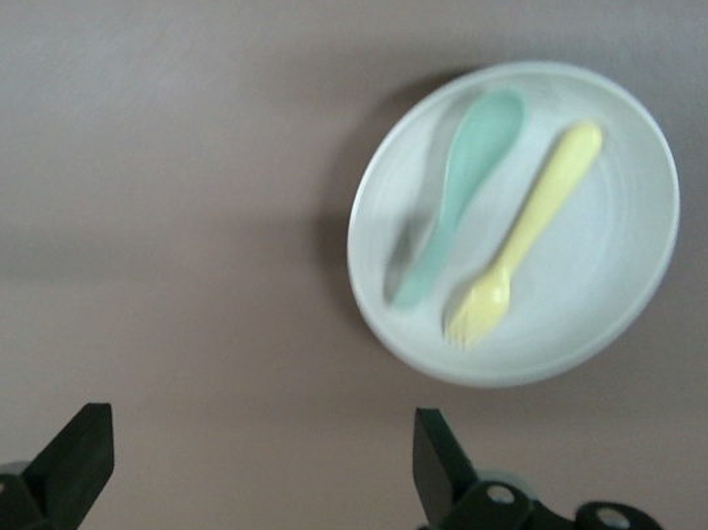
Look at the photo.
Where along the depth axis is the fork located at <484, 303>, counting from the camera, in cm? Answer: 33.6 cm
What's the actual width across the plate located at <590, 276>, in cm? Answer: 20.3 cm
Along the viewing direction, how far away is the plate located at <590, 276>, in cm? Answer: 33.9 cm
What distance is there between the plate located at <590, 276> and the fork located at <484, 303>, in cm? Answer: 7.4 cm
